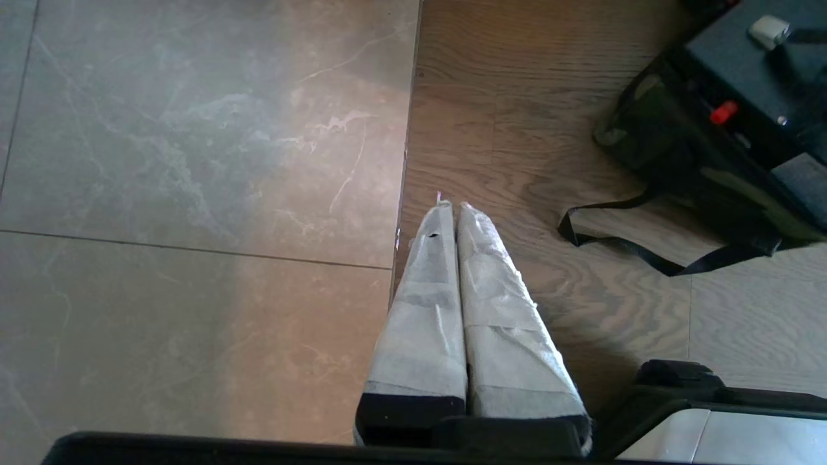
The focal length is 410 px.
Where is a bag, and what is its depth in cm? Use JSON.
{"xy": [725, 159], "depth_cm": 48.2}
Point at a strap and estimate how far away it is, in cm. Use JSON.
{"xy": [733, 254], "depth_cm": 52.4}
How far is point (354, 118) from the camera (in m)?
0.61
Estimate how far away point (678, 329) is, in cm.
59.0
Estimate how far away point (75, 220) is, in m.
0.58
